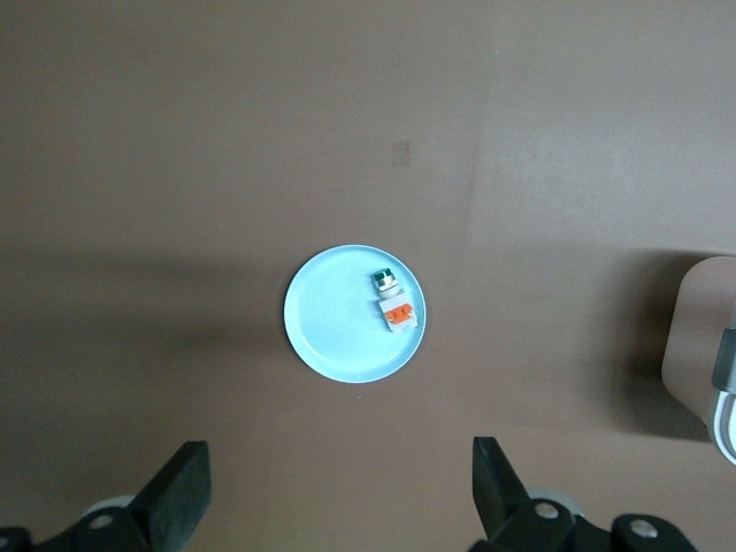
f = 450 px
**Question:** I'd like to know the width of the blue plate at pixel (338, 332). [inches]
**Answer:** About 7.2 in across.

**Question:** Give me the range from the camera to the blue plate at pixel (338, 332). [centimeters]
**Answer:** Around 59.4 cm.

